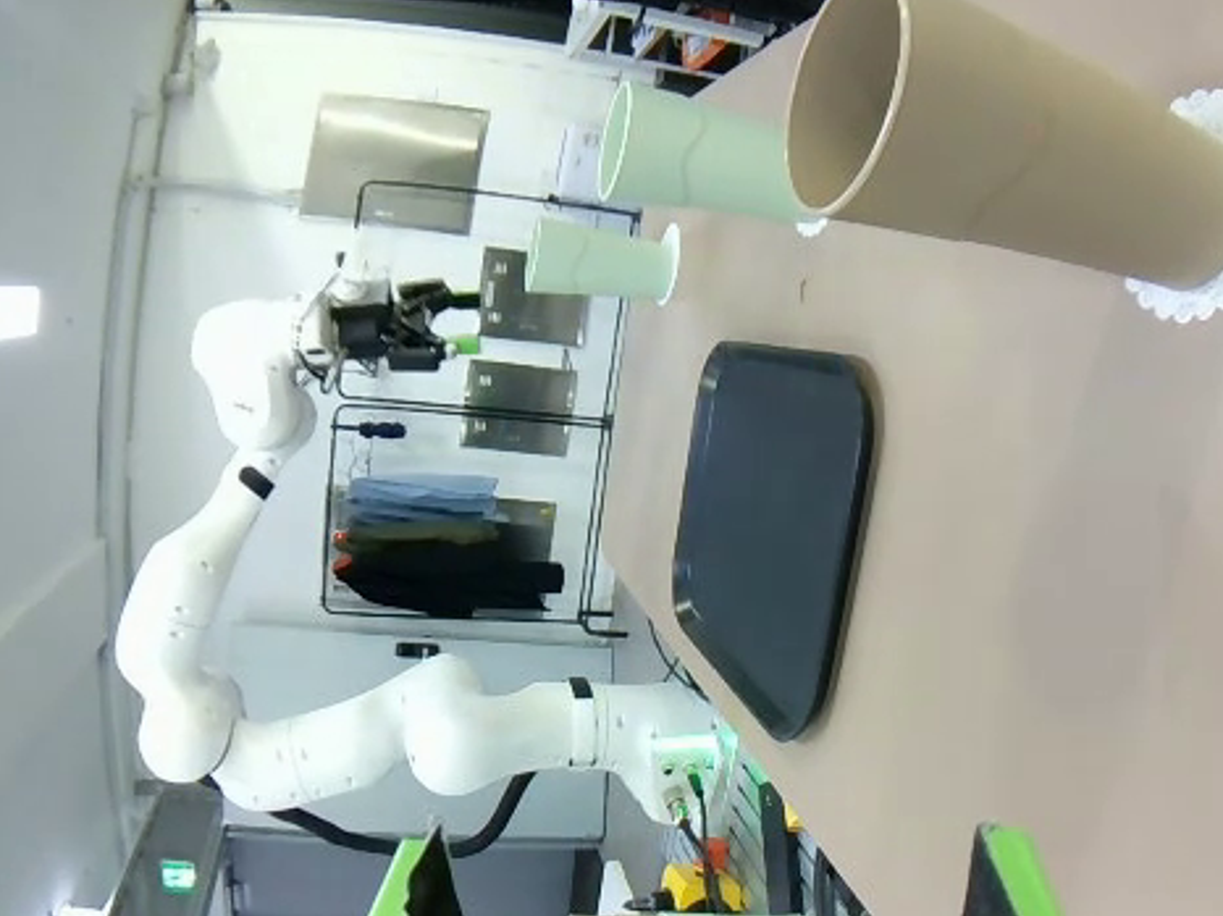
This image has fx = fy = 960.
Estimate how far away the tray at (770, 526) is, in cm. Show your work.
Physical size ≈ 26.3 cm
Edge pixels: (746, 707), (796, 351)
Apparent size = √((796 − 746)² + (707 − 351)²) = 359 px
Depth = focal length × physical size / apparent size = 960 × 26.3 / 359 = 70.3 cm
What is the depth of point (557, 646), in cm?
485.4
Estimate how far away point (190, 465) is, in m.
4.214
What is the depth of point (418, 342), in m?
1.003
